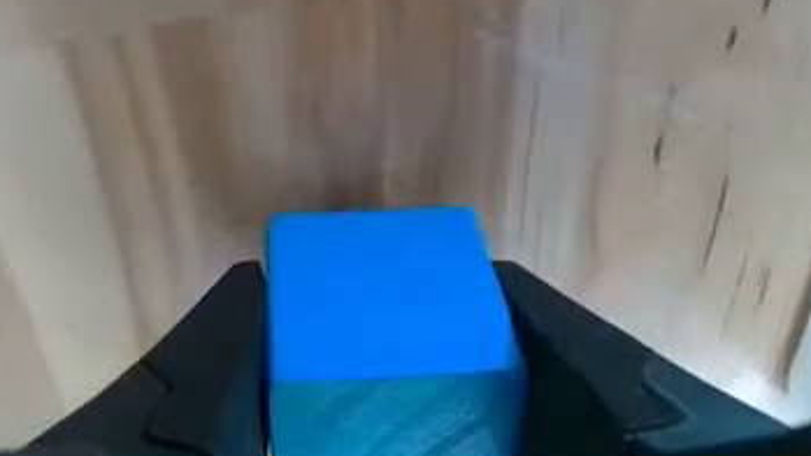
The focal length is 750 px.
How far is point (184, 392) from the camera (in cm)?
6.8
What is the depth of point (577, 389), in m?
0.071
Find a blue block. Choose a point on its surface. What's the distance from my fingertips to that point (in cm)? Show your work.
Where the fingertips would meet: at (371, 296), depth ≈ 10.9 cm
Blue block: at (393, 352), depth ≈ 8.3 cm
Forward = object depth - fingertip depth = 8.3 - 10.9 = -2.6 cm
Right of the fingertips ≈ 0.0 cm
Down from the fingertips ≈ 0.2 cm
Distance = √(forward² + right² + down²) = √((-2.6)² + 0.0² + 0.2²) = 2.6 cm
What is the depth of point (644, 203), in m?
0.122
